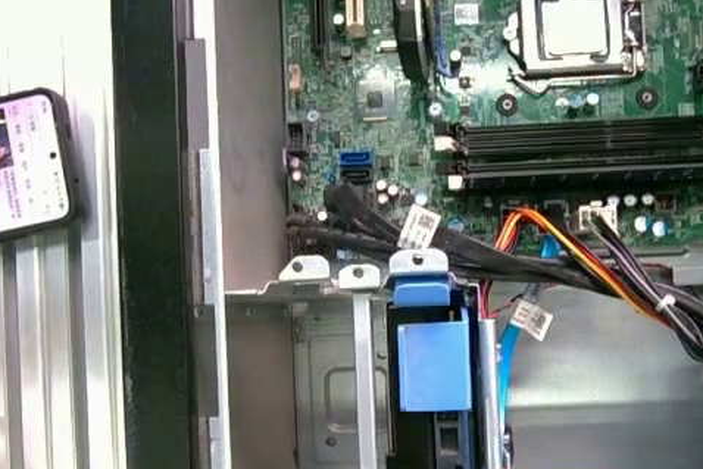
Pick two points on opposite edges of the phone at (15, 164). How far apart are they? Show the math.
Actual size ≈ 7.8 cm
Edges: (10, 95), (20, 231)
Size in pixels = √((20 - 10)² + (231 - 95)²) = 136 px
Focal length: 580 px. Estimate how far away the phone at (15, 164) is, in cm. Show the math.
Depth = focal length · actual size / size in pixels = 580 · 7.8 / 136 = 33.3 cm
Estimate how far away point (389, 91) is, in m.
0.316
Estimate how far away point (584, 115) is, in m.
0.312
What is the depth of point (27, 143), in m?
0.328
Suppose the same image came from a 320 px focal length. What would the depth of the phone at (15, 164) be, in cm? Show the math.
Depth = focal length · actual size / size in pixels = 320 · 7.8 / 136 = 18.4 cm
